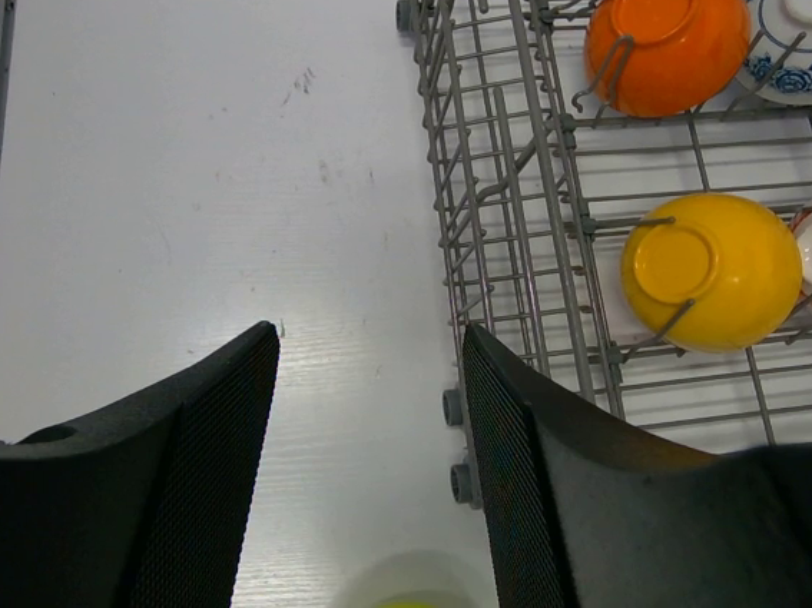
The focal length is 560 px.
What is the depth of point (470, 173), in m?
0.31
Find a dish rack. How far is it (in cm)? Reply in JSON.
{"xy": [546, 175], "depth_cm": 22.4}
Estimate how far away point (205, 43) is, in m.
0.49
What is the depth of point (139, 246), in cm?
43.9
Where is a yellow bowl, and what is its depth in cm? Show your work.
Position in the image: (728, 256)
Endpoints: (711, 193), (711, 351)
Size in the image = 351 - 193 = 158 px
Physical size: about 10.2 cm
Depth = focal length * physical size / size in the image = 560 * 10.2 / 158 = 36.2 cm
